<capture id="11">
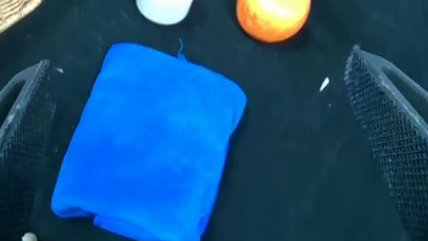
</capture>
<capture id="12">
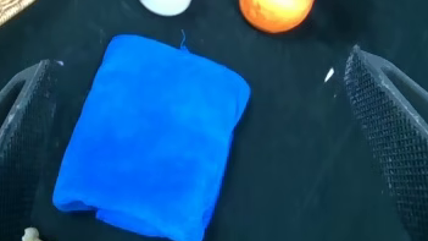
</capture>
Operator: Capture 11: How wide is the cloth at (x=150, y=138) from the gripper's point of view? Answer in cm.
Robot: around 11.7 cm
